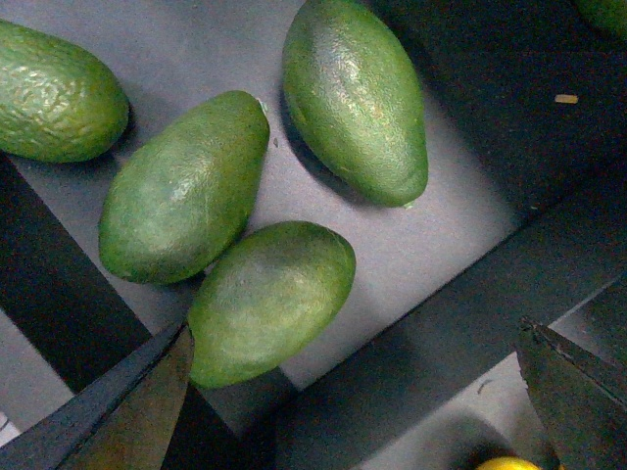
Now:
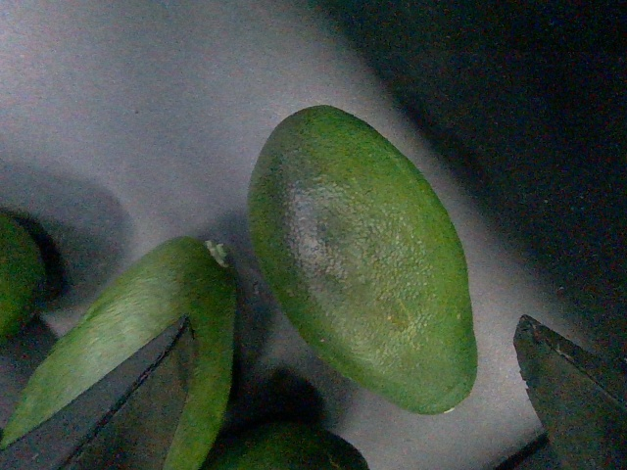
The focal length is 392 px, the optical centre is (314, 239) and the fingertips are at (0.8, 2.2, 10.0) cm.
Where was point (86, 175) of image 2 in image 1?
[155, 51]
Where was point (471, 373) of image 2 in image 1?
[424, 170]
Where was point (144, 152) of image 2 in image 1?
[200, 35]
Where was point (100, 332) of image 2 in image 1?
[184, 130]
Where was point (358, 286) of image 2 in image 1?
[356, 85]
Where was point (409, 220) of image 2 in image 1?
[387, 51]
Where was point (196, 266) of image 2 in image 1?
[249, 106]
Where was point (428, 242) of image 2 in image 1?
[397, 66]
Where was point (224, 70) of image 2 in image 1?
out of view
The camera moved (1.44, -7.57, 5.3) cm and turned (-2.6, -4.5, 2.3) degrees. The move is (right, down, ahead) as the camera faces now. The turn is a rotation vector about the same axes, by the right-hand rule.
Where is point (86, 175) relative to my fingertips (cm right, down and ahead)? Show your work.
In image 1: (155, 51)
Lens distortion: small
Corrected for the turn = (155, 51) rotated by (2.6, 4.5, -2.3) degrees = (179, 40)
Disparity in y = 40 - 175 = -135 px
Pixels from centre = 40 - 239 = -199 px
Depth = (focal length × move down - pixels from centre × move ahead) / disparity = (392 × (-7.57) - (-199) × 5.3) / (-135) = (-2967.44 - (-1054.7)) / (-135) = -1912.74 / (-135) = 14.2 cm
Right of the camera = (x - centre x) × depth / focal length = (86 - 314) × 14.2 / 392 = -8.3 cm
Down from the camera = (y - centre y) × depth / focal length = (175 - 239) × 14.2 / 392 = -2.3 cm
Offset = (right, down, depth) - fingertips = (-8.3, -2.3, 14.2) - (0.8, 2.2, 10.0) = (-9.1, -4.5, 4.2) cm
If I closed now, would that point be between the fingertips? no
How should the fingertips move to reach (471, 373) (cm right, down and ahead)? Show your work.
In image 1: (424, 170)
Lens distortion: small
Corrected for the turn = (424, 170) rotated by (2.6, 4.5, -2.3) degrees = (456, 144)
Disparity in y = 144 - 373 = -229 px
Pixels from centre = 144 - 239 = -95 px
Depth = (focal length × move down - pixels from centre × move ahead) / disparity = (392 × (-7.57) - (-95) × 5.3) / (-229) = (-2967.44 - (-503.5)) / (-229) = -2463.94 / (-229) = 10.8 cm
Right of the camera = (x - centre x) × depth / focal length = (471 - 314) × 10.8 / 392 = 4.3 cm
Down from the camera = (y - centre y) × depth / focal length = (373 - 239) × 10.8 / 392 = 3.7 cm
Offset = (right, down, depth) - fingertips = (4.3, 3.7, 10.8) - (0.8, 2.2, 10.0) = (3.5, 1.5, 0.8) cm
If I closed now, would that point be between the fingertips? maybe
